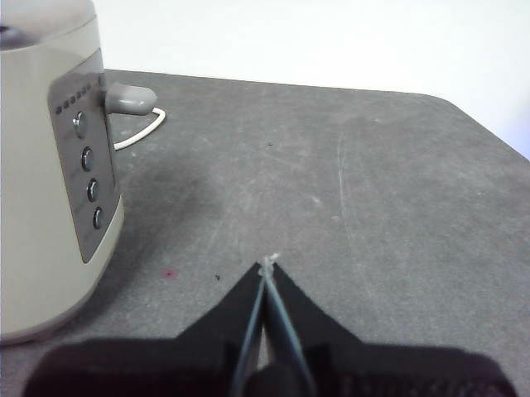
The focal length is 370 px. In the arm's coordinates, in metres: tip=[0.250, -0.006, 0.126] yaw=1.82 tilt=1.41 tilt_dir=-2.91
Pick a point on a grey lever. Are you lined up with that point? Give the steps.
Grey lever: pixel (128, 99)
Where the gripper would land, going straight down: below the picture
Offset right in the picture ≈ -0.093 m
Offset up in the picture ≈ 0.136 m
Picture right, in the arm's axes = (cos(yaw), sin(yaw)) = (cos(1.82), sin(1.82)) = (-0.247, 0.969)
Picture up, in the arm's axes = (-sin(yaw), cos(yaw)) = (-0.969, -0.247)
Move = offset right × picture right + offset up × picture up = -0.093 × (-0.247, 0.969) + 0.136 × (-0.969, -0.247) = (-0.109, -0.124) m
New position = tip + move = (0.250, -0.006) + (-0.109, -0.124) = (0.141, -0.130) m
Length of the move = √((-0.109)² + (-0.124)²) = 0.165 m
Lined up (within 0.02 m)? 0.165 ≥ 0.02, so no
